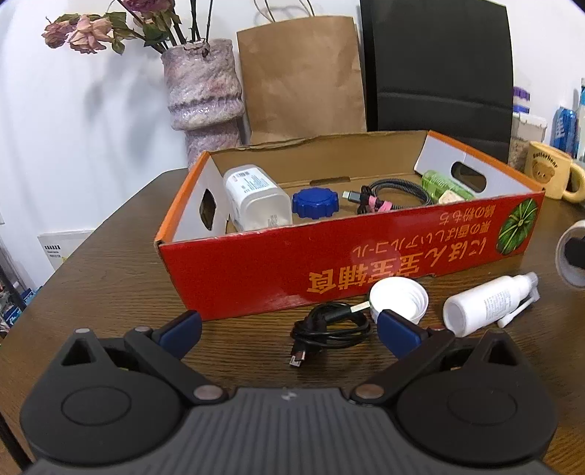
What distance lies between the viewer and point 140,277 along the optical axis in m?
0.239

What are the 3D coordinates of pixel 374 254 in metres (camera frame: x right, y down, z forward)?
(0.054, 0.011, 0.174)

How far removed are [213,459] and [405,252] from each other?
17.2 cm

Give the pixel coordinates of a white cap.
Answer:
(399, 299)

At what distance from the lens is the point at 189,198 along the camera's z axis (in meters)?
0.222

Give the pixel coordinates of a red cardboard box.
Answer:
(329, 256)

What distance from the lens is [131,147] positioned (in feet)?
1.835

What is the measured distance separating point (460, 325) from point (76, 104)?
86.3 centimetres

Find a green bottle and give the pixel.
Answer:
(445, 184)

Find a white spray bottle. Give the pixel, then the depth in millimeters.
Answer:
(487, 304), 139 millimeters

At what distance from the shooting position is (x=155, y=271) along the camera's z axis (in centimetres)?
24.7

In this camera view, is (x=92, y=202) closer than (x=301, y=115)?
No

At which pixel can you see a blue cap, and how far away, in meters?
[316,203], 0.297 meters

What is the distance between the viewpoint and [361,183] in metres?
0.375

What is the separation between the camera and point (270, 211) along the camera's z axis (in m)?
0.219

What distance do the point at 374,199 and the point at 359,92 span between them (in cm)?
23.6

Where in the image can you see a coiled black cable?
(329,330)

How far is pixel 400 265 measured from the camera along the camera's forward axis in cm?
18.5

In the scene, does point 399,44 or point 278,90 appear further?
point 278,90

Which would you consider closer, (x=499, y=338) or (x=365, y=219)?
(x=499, y=338)

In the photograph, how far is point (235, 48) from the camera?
42.6 centimetres

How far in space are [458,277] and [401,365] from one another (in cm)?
16.9

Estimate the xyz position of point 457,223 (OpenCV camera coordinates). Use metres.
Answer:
(0.119, -0.011, 0.172)
